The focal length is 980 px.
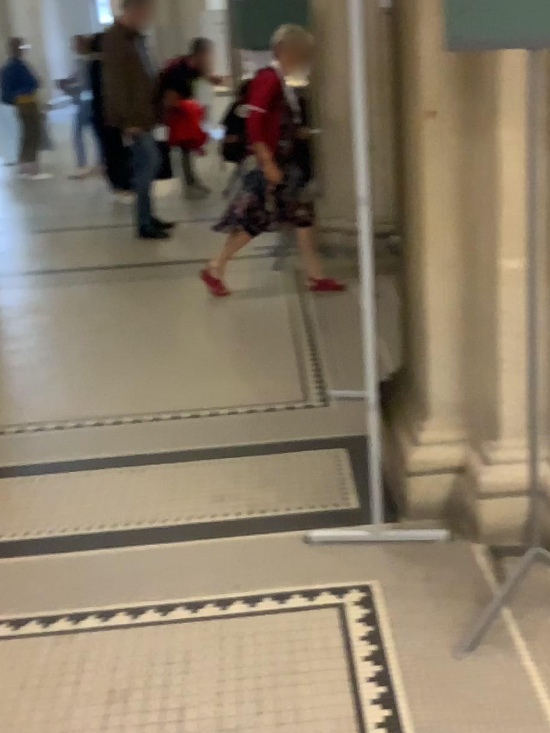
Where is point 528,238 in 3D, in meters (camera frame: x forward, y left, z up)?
(2.25, -0.59, 0.30)

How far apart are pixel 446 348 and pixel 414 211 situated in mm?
436

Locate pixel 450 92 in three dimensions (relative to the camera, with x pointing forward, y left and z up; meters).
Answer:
(2.78, -0.50, 0.78)

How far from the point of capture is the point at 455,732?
2.15 meters

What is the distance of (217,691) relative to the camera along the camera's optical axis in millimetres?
2364

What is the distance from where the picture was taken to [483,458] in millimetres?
2949

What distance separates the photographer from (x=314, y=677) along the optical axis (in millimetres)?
2376

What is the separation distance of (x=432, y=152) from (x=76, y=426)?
6.55 ft

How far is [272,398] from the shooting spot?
419 centimetres

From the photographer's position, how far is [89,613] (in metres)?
2.73

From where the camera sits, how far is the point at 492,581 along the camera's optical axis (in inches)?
105

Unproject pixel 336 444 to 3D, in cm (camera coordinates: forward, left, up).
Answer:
(369, -23, -29)

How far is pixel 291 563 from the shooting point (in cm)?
291

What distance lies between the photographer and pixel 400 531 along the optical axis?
3.05 meters

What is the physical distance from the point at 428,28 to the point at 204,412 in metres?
1.94

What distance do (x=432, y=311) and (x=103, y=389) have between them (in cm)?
199
